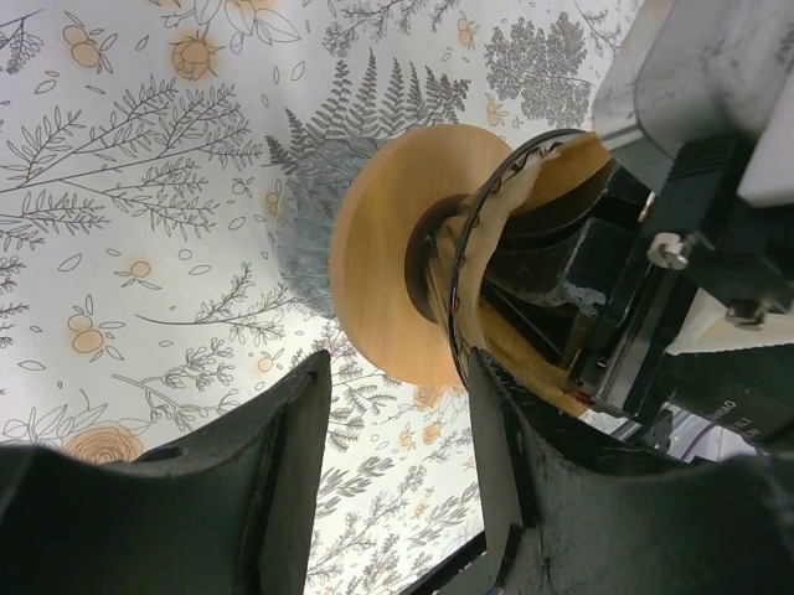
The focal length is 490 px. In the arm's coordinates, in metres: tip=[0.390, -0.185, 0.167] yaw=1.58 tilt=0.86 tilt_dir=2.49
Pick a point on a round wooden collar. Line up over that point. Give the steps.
Round wooden collar: at (428, 166)
Where the gripper would land: (237, 284)
Gap right in the image: about 0.047 m
Gap up in the image: about 0.061 m
Image right, in the arm's axes = (cos(yaw), sin(yaw)) = (cos(1.58), sin(1.58)) = (-0.009, 1.000)
Image up, in the arm's axes = (-sin(yaw), cos(yaw)) = (-1.000, -0.009)
Move = gap right * image right + gap up * image up = 0.047 * (-0.009, 1.000) + 0.061 * (-1.000, -0.009) = (-0.061, 0.046) m
New position = tip + move = (0.390, -0.185) + (-0.061, 0.046) = (0.329, -0.139) m
Length of the move = sqrt((-0.061)^2 + 0.046^2) = 0.076 m
Lined up already (within 0.02 m)? 0.076 >= 0.02, so no
